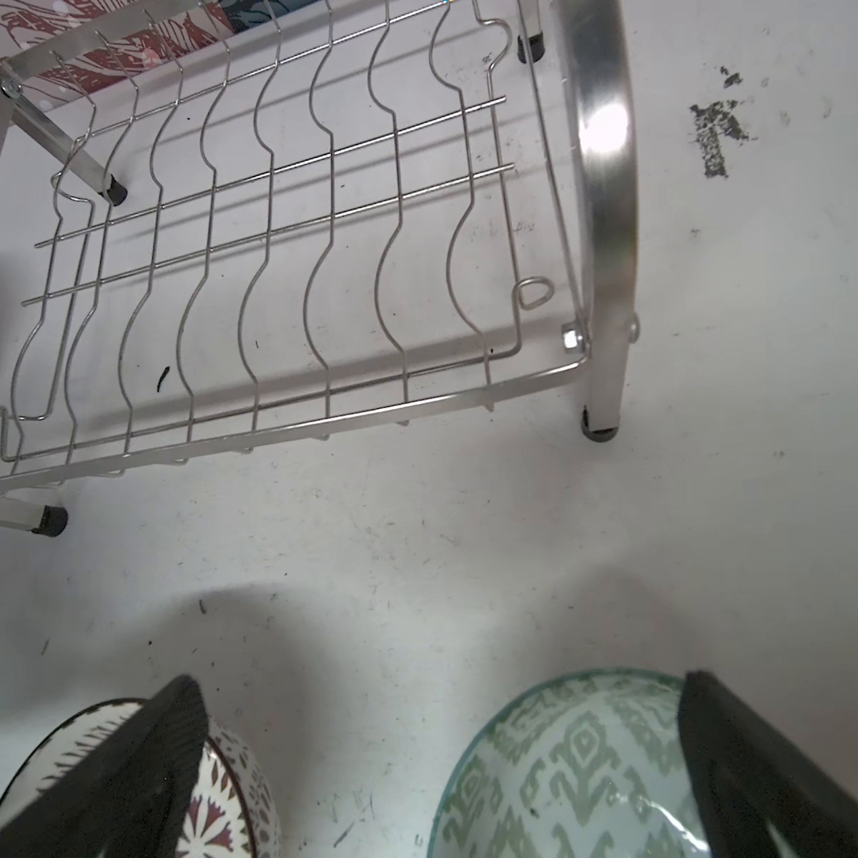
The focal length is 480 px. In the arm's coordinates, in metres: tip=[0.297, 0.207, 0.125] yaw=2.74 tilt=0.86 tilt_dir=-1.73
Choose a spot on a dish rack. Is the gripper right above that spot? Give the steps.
Dish rack: pixel (604, 222)
Spot straight below the gripper: (512, 655)
Offset right in the image ≈ 0.041 m
Offset up in the image ≈ 0.089 m
Image right, in the arm's axes = (cos(yaw), sin(yaw)) = (cos(2.74), sin(2.74)) = (-0.920, 0.391)
Image up, in the arm's axes = (-sin(yaw), cos(yaw)) = (-0.391, -0.920)
Move = offset right × image right + offset up × image up = 0.041 × (-0.920, 0.391) + 0.089 × (-0.391, -0.920) = (-0.073, -0.066) m
New position = tip + move = (0.297, 0.207) + (-0.073, -0.066) = (0.224, 0.141) m
Length of the move = √((-0.073)² + (-0.066)²) = 0.098 m
Lined up (within 0.02 m)? 0.098 ≥ 0.02, so no
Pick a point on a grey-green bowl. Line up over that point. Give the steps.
Grey-green bowl: pixel (568, 766)
Spot straight below the gripper: (512, 655)
Offset right in the image ≈ 0.020 m
Offset up in the image ≈ -0.036 m
Image right, in the arm's axes = (cos(yaw), sin(yaw)) = (cos(2.74), sin(2.74)) = (-0.920, 0.391)
Image up, in the arm's axes = (-sin(yaw), cos(yaw)) = (-0.391, -0.920)
Move = offset right × image right + offset up × image up = 0.020 × (-0.920, 0.391) + (-0.036) × (-0.391, -0.920) = (-0.004, 0.041) m
New position = tip + move = (0.297, 0.207) + (-0.004, 0.041) = (0.293, 0.248) m
Length of the move = √((-0.004)² + 0.041²) = 0.041 m
Lined up to begin with (within 0.02 m)? 0.041 ≥ 0.02, so no
